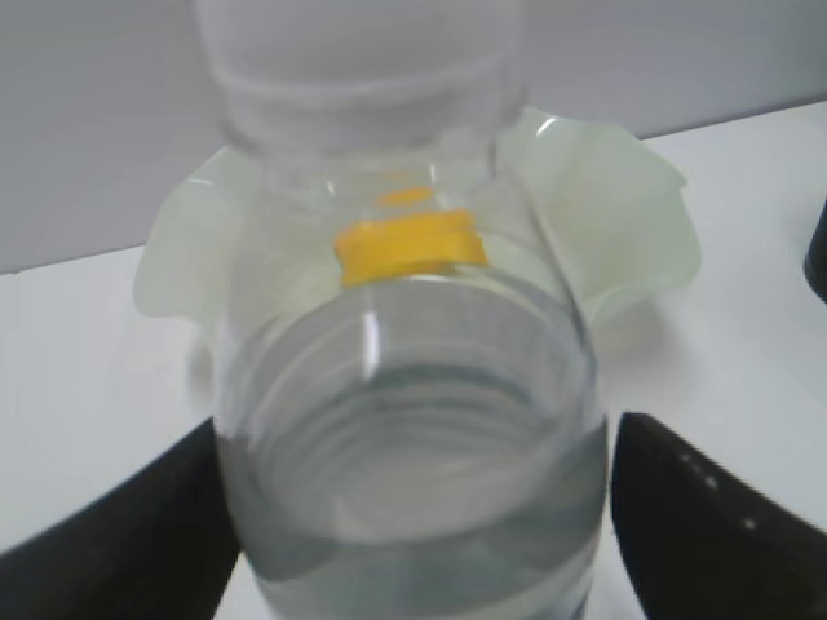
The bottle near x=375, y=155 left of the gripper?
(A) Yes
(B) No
(A)
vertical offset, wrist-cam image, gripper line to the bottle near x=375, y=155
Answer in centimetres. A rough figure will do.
Up by 2 cm.
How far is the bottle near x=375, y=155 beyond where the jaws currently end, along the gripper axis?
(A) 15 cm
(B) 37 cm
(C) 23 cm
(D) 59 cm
(C)
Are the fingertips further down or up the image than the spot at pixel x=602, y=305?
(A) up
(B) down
(B)
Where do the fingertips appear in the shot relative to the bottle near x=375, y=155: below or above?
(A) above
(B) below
(B)
